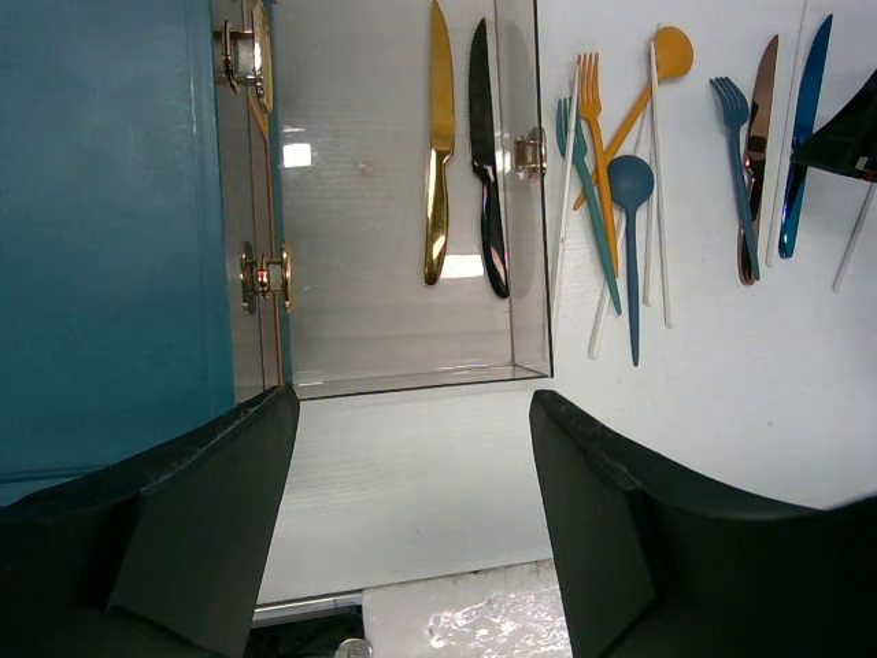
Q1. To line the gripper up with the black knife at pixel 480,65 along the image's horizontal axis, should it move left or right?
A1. right

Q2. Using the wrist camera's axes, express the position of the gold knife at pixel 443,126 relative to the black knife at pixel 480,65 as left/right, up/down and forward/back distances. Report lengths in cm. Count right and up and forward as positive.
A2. -3, -5, 0

